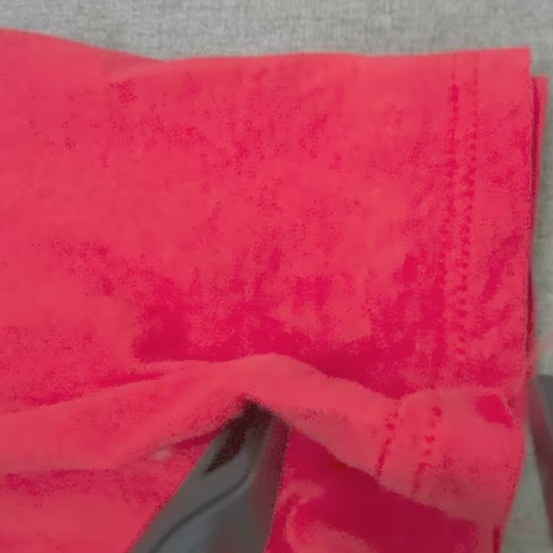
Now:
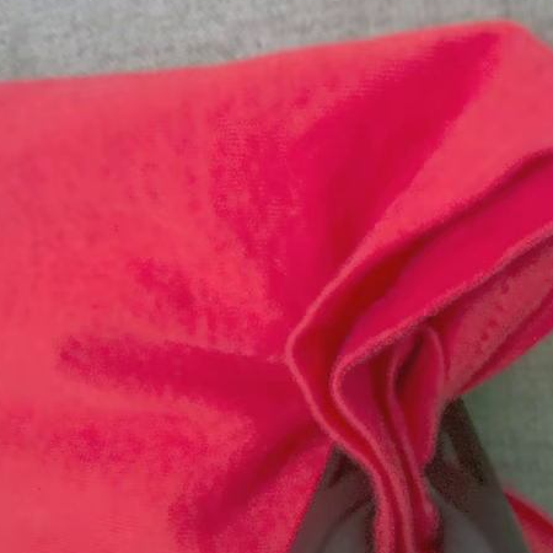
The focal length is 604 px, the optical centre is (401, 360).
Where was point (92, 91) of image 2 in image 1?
[163, 68]
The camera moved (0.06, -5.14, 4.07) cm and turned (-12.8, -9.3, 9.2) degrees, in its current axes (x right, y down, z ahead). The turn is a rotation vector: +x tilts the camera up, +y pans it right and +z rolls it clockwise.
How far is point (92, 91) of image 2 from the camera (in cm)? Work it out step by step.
Same point in image 1: (163, 68)
Lens distortion: small
With the camera's turn undone = (163, 68) rotated by (12.8, 9.3, -9.2) degrees = (189, -56)
Disparity in y = -56 − 91 = -147 px
Pixels from centre = -56 − 360 = -416 px
Depth = (focal length × move down − pixels from centre × move ahead) / disparity = (604 × (-5.14) − (-416) × 4.07) / (-147) = (-3104.56 − (-1693.12)) / (-147) = -1411.44 / (-147) = 9.6 cm
